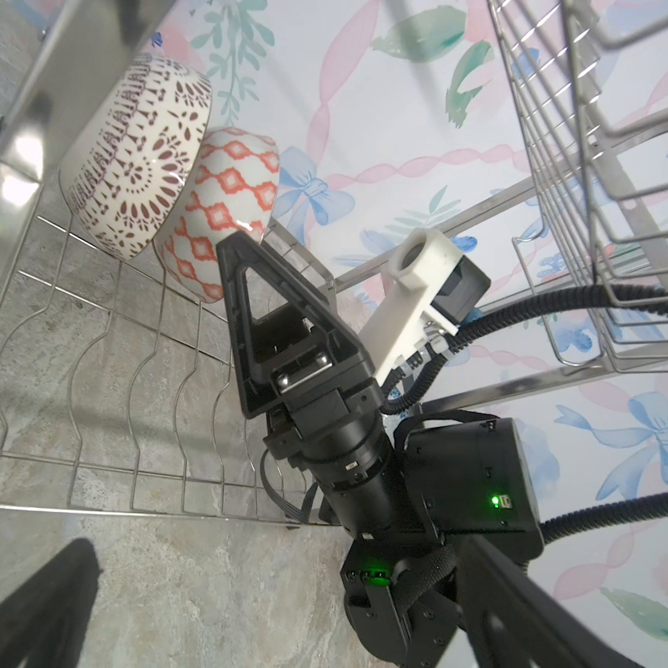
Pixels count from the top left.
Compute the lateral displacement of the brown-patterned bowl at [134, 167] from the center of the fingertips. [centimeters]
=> left: 6.6
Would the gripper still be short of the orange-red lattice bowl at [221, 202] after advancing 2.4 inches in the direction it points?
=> Yes
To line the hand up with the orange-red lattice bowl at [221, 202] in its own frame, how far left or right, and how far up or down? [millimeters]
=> left: 28 and up: 61
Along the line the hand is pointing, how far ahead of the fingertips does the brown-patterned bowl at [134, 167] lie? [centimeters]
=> 13.4
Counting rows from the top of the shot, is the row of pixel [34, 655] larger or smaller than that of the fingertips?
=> Larger
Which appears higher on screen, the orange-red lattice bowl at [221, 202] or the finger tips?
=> The orange-red lattice bowl at [221, 202]
